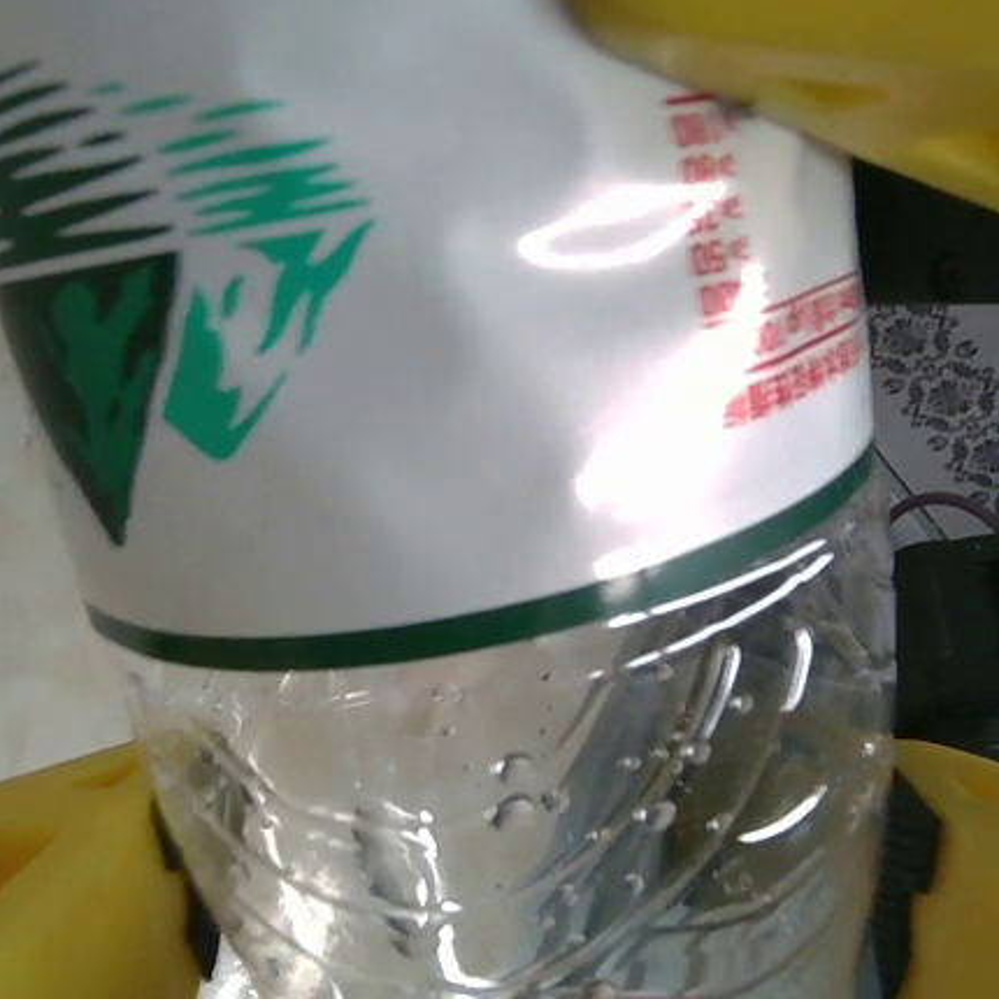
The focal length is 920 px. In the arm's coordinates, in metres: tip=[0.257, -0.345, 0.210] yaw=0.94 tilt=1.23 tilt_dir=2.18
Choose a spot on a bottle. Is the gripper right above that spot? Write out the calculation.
Bottle: pixel (433, 331)
Going straight down, the gripper lands at: (547, 782)
Gap right in the picture ≈ -0.044 m
Gap up in the picture ≈ 0.008 m
Picture right, in the arm's axes = (cos(yaw), sin(yaw)) = (cos(0.94), sin(0.94)) = (0.590, 0.808)
Picture up, in the arm's axes = (-sin(yaw), cos(yaw)) = (-0.808, 0.590)
Move = gap right × picture right + gap up × picture up = -0.044 × (0.590, 0.808) + 0.008 × (-0.808, 0.590) = (-0.032, -0.031) m
Target = tip + move = (0.257, -0.345) + (-0.032, -0.031) = (0.225, -0.376) m
Length of the move = √((-0.032)² + (-0.031)²) = 0.045 m
Lined up (within 0.02 m)? 0.045 ≥ 0.02, so no
